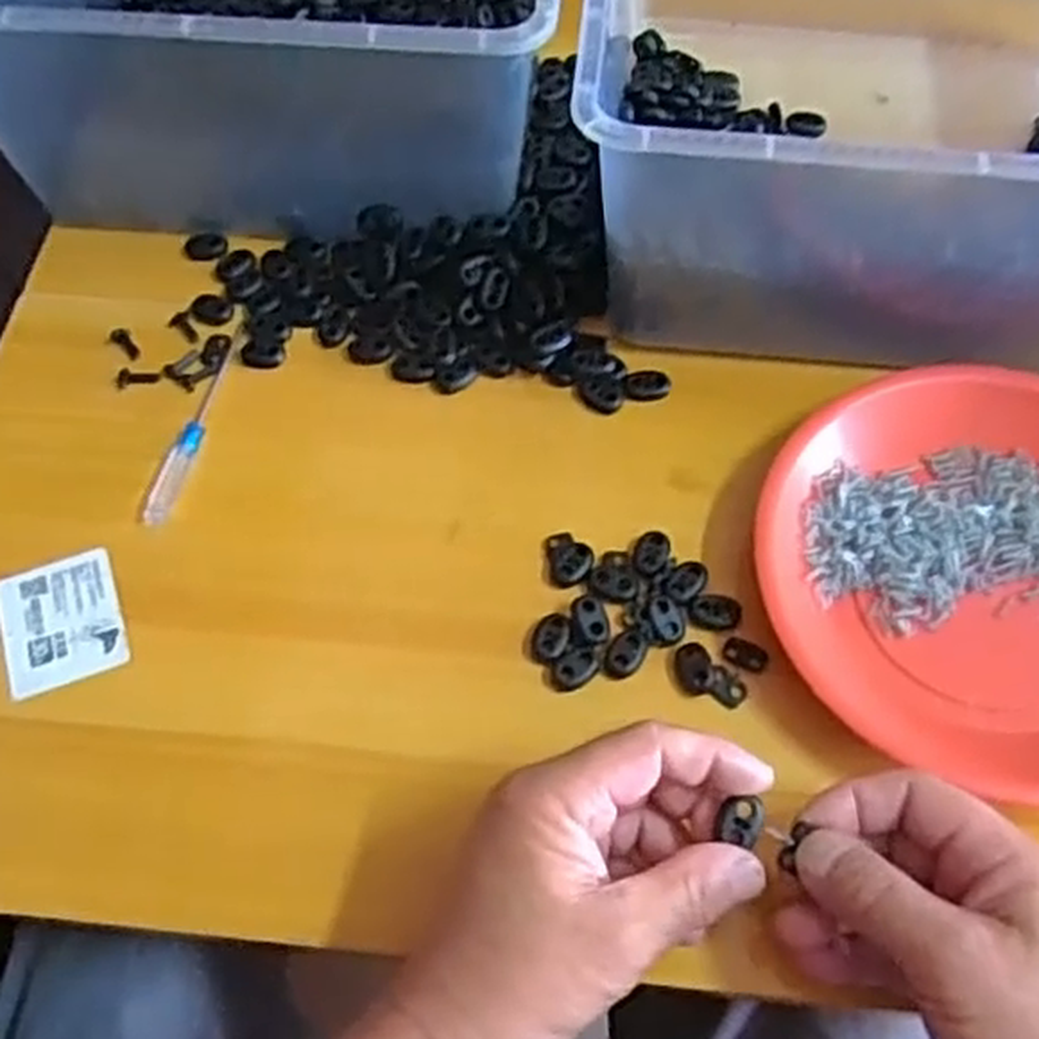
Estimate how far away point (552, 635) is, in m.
0.456
